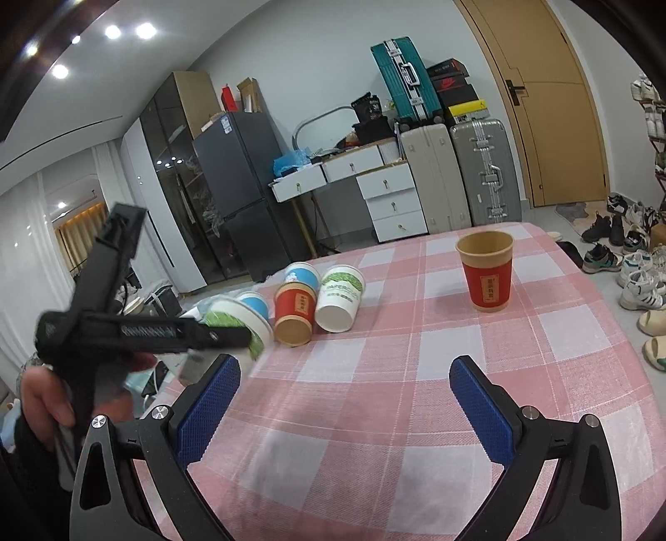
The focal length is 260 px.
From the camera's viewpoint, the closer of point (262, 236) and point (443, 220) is point (443, 220).
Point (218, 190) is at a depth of 2.00 m.
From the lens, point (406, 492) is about 0.14 m away.
